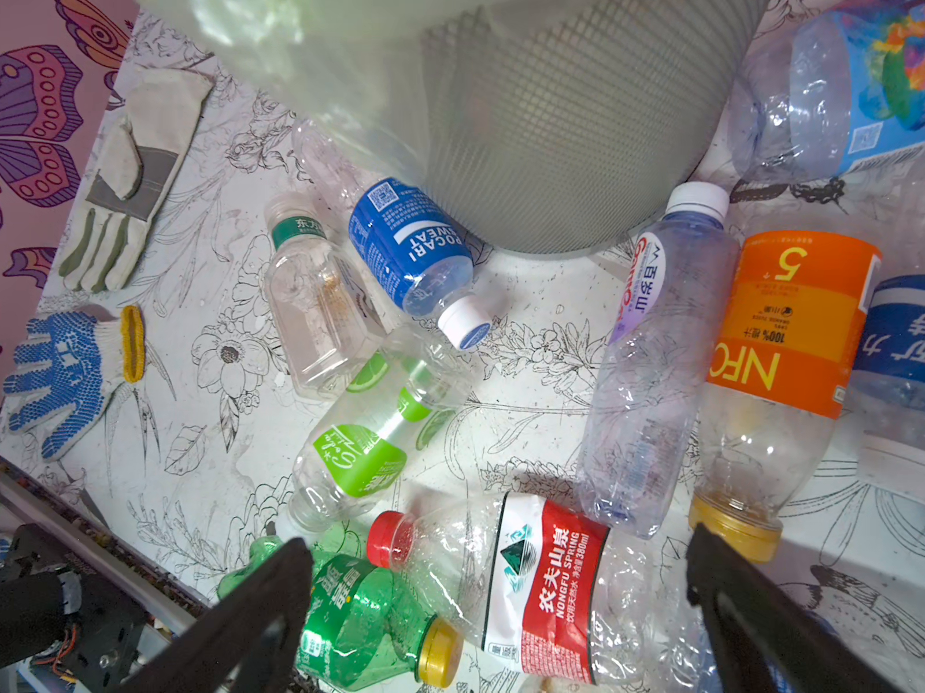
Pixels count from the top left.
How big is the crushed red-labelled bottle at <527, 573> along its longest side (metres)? 0.169
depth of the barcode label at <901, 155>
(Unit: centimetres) 20.5
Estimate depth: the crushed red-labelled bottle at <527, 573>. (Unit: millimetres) 224
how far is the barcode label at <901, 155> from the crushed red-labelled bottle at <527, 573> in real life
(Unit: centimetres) 29.1
